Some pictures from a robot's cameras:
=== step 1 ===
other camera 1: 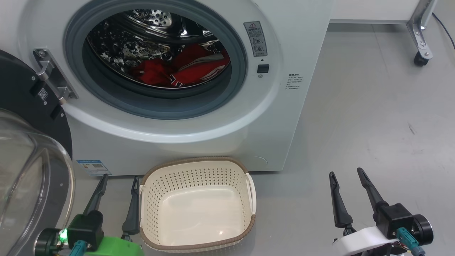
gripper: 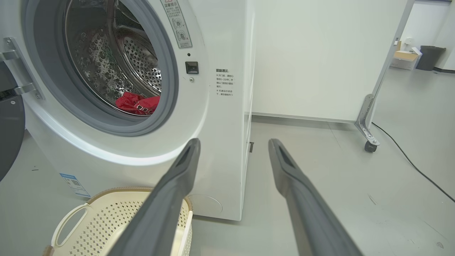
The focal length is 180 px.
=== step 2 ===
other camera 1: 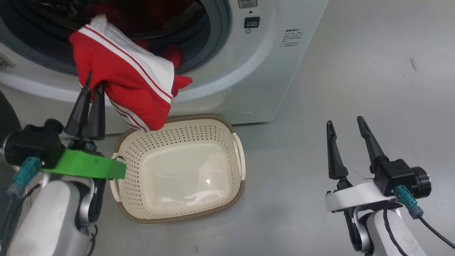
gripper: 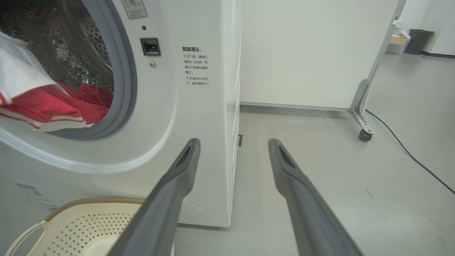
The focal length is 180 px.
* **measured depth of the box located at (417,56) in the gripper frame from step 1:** 77.2 inches.
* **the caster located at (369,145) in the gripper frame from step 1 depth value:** 30.3 inches.
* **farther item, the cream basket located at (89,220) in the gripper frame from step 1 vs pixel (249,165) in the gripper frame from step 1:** Pixel (249,165) in the gripper frame from step 1.
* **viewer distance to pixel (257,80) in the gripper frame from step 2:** 31.7 inches.
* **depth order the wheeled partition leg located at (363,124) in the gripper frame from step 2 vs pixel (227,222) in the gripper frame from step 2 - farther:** The wheeled partition leg located at (363,124) in the gripper frame from step 2.
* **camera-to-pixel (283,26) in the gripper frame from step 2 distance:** 25.9 inches.
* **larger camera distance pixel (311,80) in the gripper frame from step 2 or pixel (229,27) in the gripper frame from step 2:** Pixel (311,80) in the gripper frame from step 2.
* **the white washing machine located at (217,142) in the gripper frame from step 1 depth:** 13.6 inches.
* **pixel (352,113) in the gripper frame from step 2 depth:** 32.3 inches.
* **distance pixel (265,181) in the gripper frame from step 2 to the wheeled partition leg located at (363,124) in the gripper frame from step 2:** 21.0 inches.
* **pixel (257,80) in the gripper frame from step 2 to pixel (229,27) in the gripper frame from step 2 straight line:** 24.9 inches.
